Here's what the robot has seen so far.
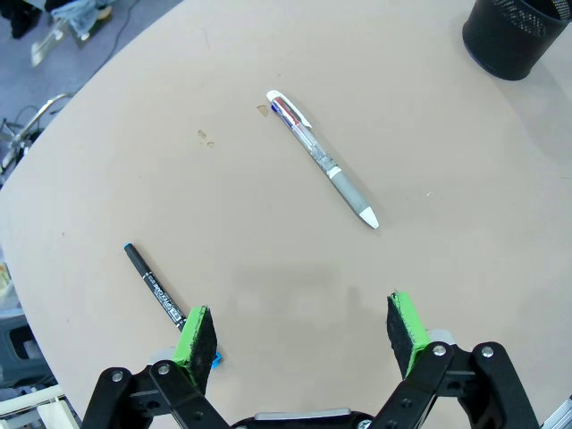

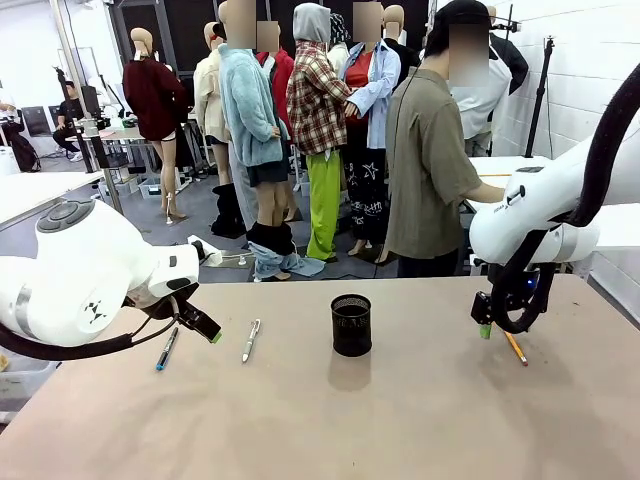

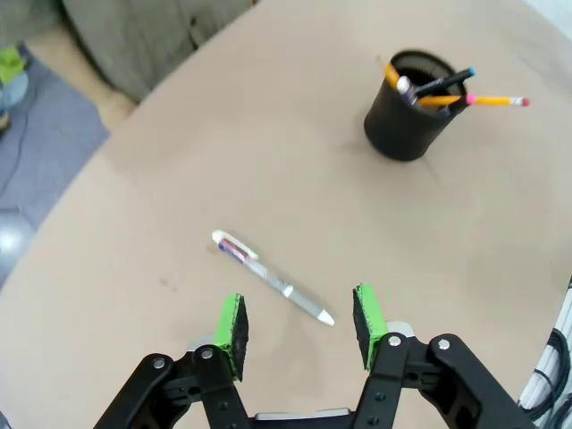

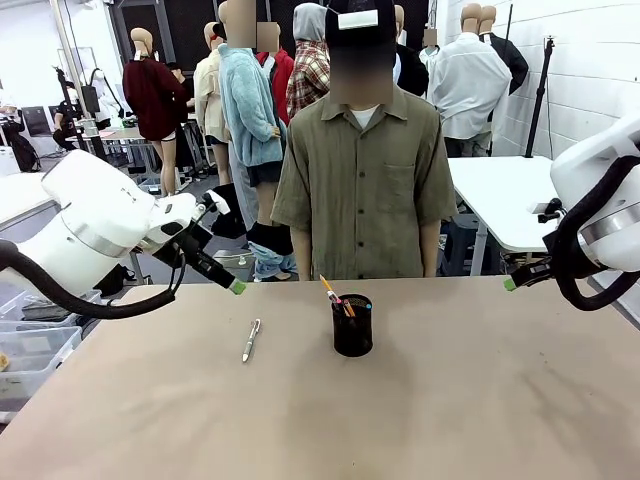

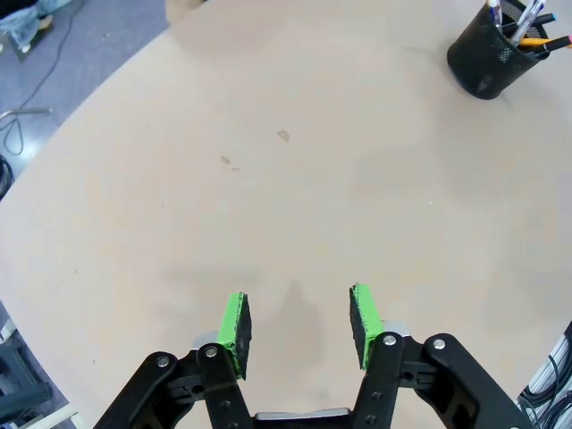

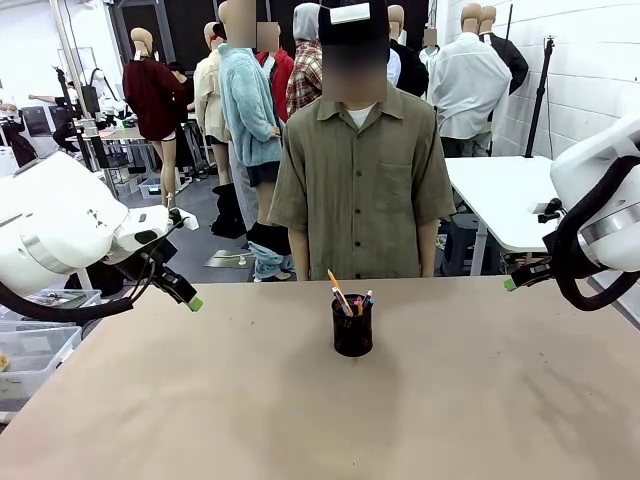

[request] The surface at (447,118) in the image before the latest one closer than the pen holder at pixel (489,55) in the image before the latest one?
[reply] no
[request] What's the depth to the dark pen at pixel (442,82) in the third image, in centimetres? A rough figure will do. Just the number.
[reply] 26
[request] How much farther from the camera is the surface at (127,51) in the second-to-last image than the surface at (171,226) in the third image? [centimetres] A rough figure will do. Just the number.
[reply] 88
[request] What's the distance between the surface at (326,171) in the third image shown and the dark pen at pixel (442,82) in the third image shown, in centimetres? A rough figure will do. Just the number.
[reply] 15
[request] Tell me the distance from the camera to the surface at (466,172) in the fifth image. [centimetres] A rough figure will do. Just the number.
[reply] 29
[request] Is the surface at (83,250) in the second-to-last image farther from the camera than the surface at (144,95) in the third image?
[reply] no
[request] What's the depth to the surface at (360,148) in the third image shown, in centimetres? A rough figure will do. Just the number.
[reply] 34
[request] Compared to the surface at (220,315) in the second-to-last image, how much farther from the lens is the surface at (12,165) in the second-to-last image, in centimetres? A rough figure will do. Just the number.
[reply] 87
